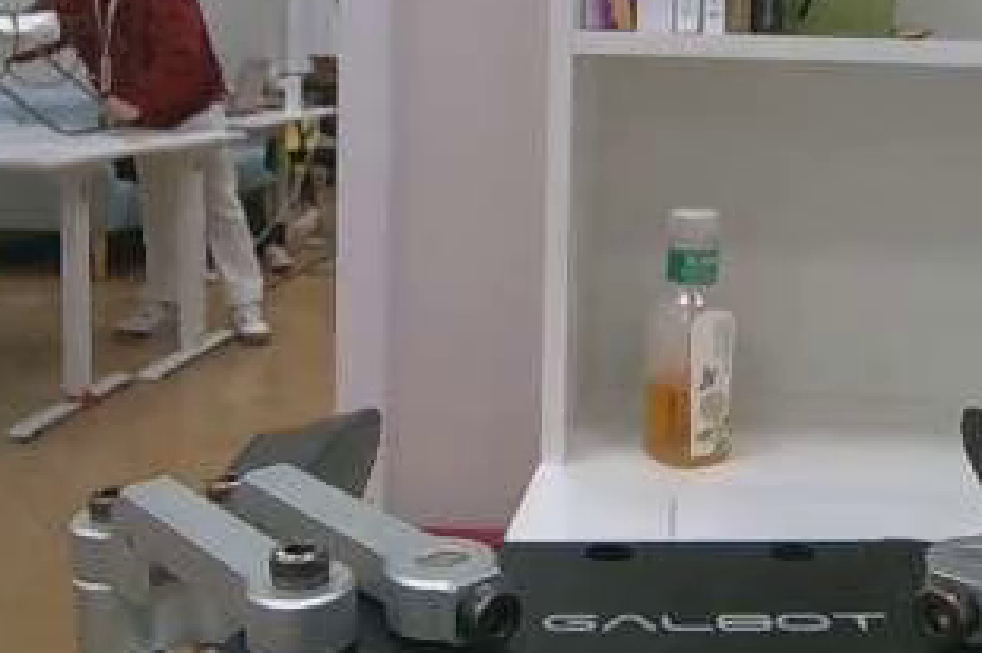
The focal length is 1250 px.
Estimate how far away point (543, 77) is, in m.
1.218
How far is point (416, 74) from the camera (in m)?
1.230
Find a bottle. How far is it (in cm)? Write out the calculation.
Pixel: (685, 391)
Edge pixels: (682, 464), (698, 211)
Span in pixels = sqrt((698 - 682)^2 + (464 - 211)^2) = 254 px
Real span ≈ 20.1 cm
Distance from the camera = focal length * real span / span in pixels = 1250 * 20.1 / 254 = 98.9 cm
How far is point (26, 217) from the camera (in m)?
5.139
